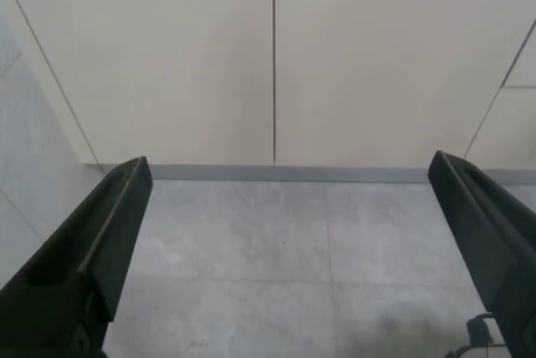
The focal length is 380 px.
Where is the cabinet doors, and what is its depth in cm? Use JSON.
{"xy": [382, 49], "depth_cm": 66.1}
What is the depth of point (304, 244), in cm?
89.9
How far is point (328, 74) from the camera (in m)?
0.702
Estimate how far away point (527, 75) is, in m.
0.690
